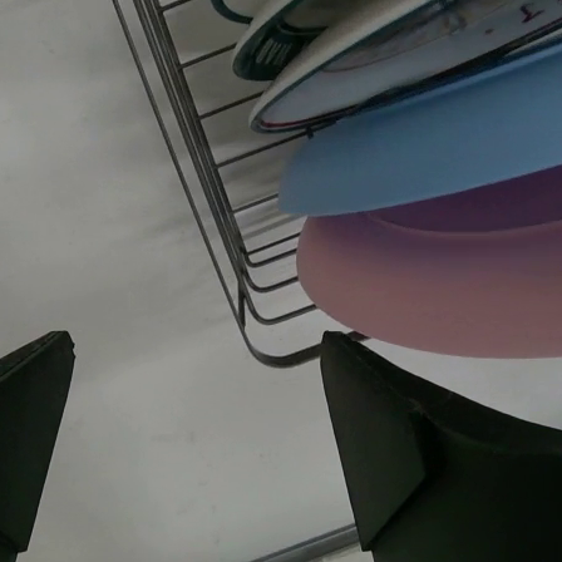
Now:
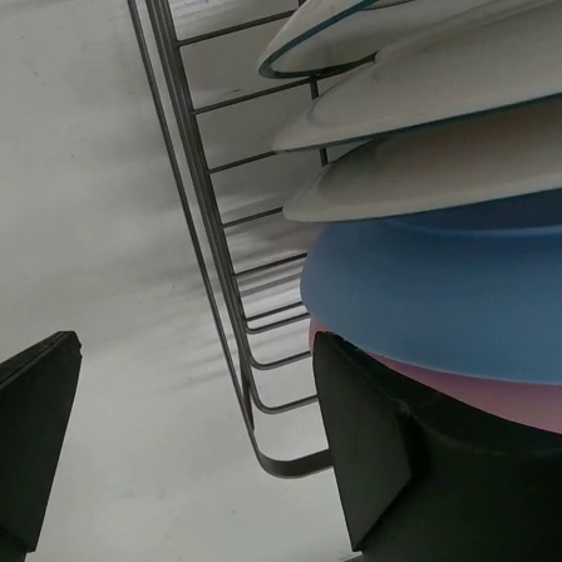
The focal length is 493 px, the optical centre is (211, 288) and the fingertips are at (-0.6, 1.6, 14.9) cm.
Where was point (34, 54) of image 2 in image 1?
[48, 35]
